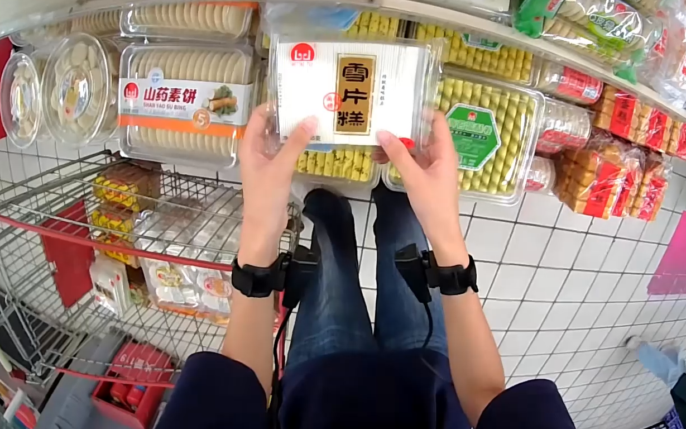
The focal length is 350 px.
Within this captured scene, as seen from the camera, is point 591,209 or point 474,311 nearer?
point 474,311

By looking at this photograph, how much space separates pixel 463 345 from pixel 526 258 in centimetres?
122.4

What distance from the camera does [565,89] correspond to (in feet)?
1.683

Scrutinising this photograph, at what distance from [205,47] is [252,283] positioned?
384 millimetres

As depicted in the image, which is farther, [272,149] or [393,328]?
[393,328]

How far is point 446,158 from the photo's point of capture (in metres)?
0.327

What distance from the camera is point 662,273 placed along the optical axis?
1.373 m

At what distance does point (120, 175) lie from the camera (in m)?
0.704

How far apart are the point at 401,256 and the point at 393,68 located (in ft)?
0.694

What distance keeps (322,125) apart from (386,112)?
6.4 centimetres

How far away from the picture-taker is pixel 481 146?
18.95 inches

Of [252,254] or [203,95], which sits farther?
[203,95]

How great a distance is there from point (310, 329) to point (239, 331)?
12.69 inches

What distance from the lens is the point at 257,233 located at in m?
0.324

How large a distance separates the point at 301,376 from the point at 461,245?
356 millimetres

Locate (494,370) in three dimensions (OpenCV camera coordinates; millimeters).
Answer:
(181, 194, 361)

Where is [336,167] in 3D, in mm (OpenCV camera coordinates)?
(-11, -78, 578)

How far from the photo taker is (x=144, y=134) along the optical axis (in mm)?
533

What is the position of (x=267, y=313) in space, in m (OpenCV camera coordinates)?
(-0.088, 0.113, 0.378)

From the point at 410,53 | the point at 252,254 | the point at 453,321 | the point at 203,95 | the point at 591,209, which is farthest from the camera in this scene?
the point at 591,209

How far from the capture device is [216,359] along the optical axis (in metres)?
0.361

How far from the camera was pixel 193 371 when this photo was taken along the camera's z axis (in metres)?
0.330

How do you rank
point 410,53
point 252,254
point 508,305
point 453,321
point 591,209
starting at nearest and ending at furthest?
point 410,53
point 252,254
point 453,321
point 591,209
point 508,305
